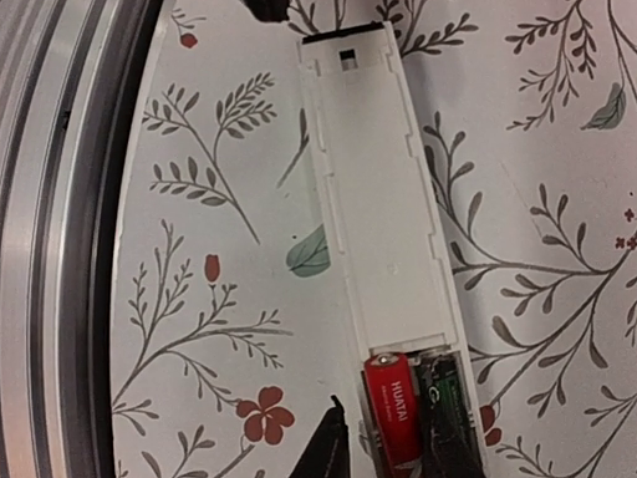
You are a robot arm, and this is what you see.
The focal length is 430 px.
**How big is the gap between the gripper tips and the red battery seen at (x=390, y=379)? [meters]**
0.013

